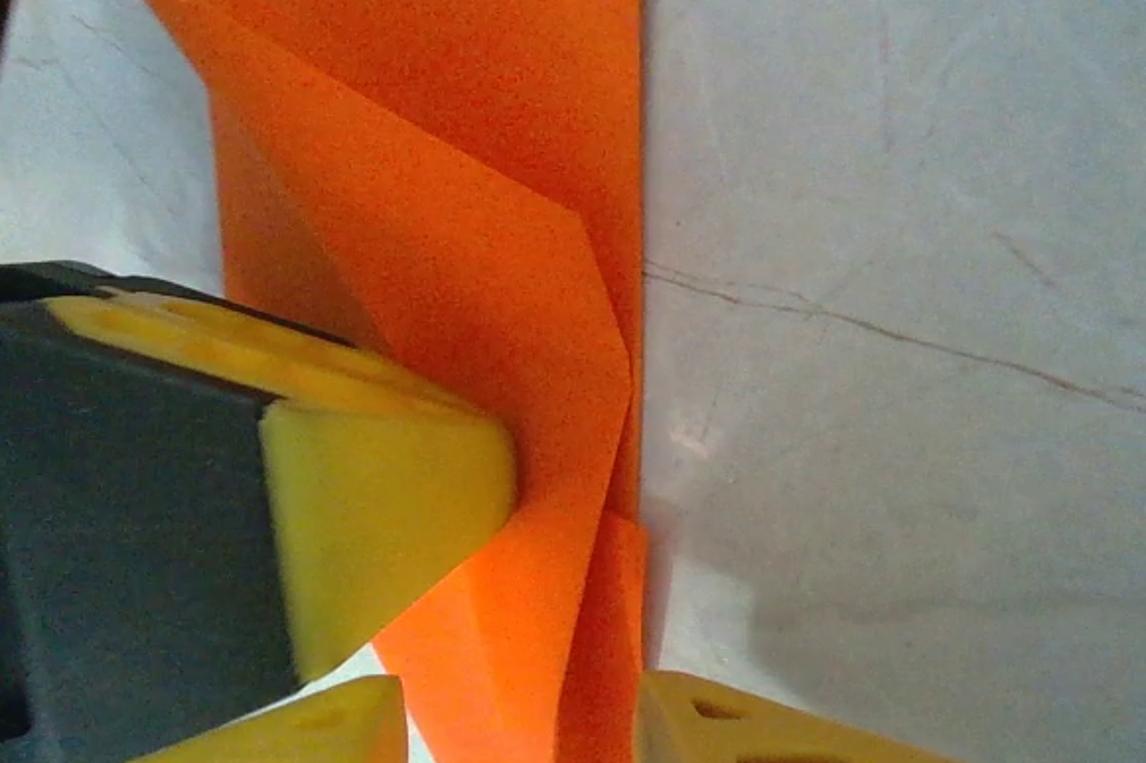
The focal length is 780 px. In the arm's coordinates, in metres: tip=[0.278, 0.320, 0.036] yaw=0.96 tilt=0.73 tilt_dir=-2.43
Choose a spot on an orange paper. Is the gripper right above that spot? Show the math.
Orange paper: pixel (425, 111)
Spot straight below the gripper: (624, 635)
Error right in the picture ≈ -0.035 m
Error up in the picture ≈ 0.072 m
Picture right, in the arm's axes = (cos(yaw), sin(yaw)) = (cos(0.96), sin(0.96)) = (0.574, 0.819)
Picture up, in the arm's axes = (-sin(yaw), cos(yaw)) = (-0.819, 0.574)
Move = error right × picture right + error up × picture up = -0.035 × (0.574, 0.819) + 0.072 × (-0.819, 0.574) = (-0.079, 0.013) m
Goal = tip + move = (0.278, 0.320) + (-0.079, 0.013) = (0.199, 0.333) m
Distance to move = √((-0.079)² + 0.013²) = 0.080 m
Lined up (within 0.02 m)? 0.080 ≥ 0.02, so no
